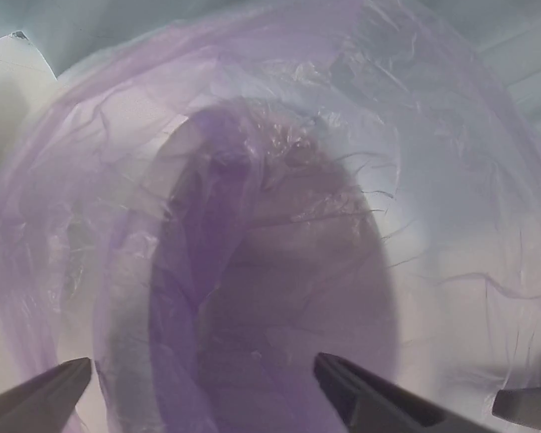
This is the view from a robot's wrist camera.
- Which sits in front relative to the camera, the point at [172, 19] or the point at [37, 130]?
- the point at [37, 130]
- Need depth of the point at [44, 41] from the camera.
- 19.3 centimetres
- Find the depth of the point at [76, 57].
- 20.4 centimetres
